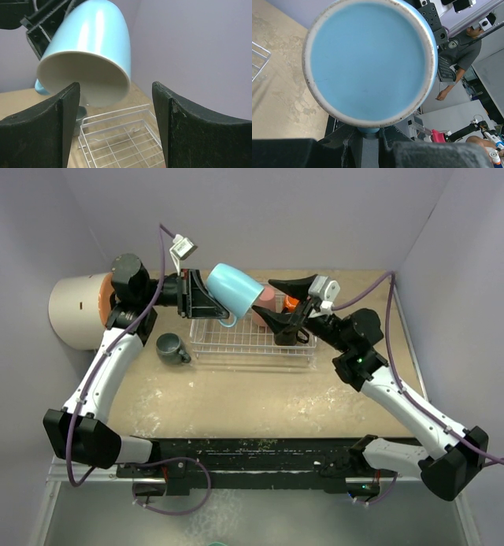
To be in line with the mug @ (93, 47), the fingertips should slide 17 millimeters to the left.
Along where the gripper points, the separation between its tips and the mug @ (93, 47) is 9 millimeters.
